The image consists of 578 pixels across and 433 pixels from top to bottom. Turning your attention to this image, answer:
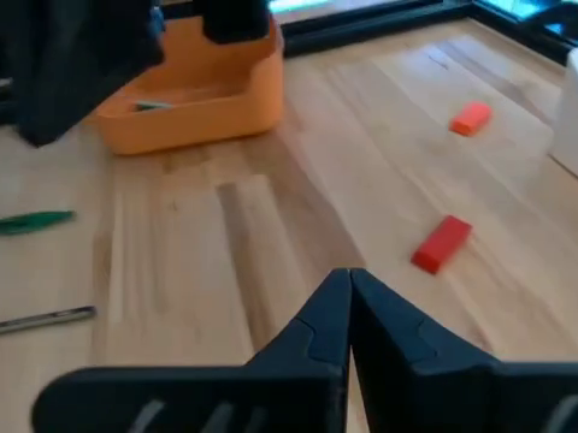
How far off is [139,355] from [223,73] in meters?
0.336

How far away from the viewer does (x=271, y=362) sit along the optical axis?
5.8cm

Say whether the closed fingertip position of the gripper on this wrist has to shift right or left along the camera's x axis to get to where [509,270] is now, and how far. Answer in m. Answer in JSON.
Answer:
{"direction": "right", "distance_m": 0.129}

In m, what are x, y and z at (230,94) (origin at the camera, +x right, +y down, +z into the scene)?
(-0.068, -0.144, 0.465)

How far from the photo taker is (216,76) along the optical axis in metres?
0.466

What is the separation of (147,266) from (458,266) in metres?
0.222

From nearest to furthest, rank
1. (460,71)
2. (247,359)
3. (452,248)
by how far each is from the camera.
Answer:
(247,359)
(452,248)
(460,71)

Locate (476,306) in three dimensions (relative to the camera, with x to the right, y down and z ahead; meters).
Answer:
(0.117, 0.056, 0.235)

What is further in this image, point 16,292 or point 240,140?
point 240,140

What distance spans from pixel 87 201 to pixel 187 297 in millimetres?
159

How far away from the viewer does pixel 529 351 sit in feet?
0.690

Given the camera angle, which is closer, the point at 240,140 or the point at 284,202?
the point at 284,202

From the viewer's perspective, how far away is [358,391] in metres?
0.210

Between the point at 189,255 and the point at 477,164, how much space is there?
24.9 centimetres

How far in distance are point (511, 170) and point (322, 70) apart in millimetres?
267

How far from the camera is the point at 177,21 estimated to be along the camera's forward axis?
427mm

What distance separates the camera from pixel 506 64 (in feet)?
1.452

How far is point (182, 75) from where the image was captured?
1.519ft

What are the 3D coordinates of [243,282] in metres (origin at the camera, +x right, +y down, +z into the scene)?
(-0.031, 0.045, 0.273)

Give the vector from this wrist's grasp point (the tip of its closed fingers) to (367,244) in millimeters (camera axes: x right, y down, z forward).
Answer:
(40, 2, 173)

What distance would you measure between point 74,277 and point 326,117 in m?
0.272

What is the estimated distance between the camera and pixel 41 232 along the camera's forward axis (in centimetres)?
33.8

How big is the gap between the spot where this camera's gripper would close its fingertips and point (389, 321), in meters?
0.036

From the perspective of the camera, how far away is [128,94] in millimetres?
464

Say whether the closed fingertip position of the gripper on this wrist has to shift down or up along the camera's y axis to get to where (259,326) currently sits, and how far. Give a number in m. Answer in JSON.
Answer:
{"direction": "down", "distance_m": 0.051}

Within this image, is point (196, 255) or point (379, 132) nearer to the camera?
point (196, 255)

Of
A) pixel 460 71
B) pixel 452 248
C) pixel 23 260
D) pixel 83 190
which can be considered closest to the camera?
pixel 452 248
